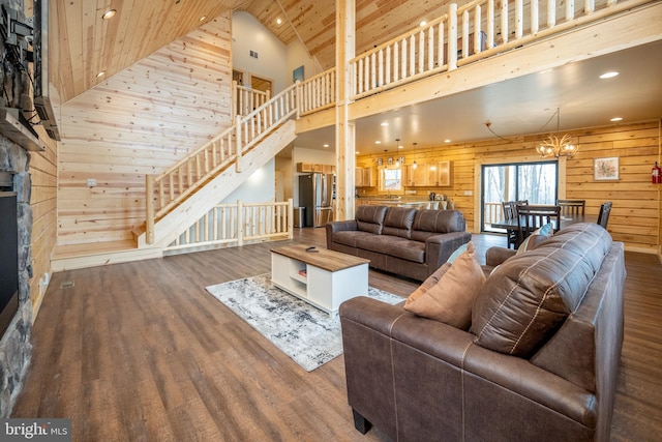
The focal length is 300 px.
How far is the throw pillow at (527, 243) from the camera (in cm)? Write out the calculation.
Endpoints: (516, 252), (553, 229)
Physical size ~ 30.8 cm
Size in the image = sqrt((553 - 516)**2 + (252 - 229)**2) = 44 px
Distance = focal length * physical size / size in the image = 300 * 30.8 / 44 = 210.0 cm
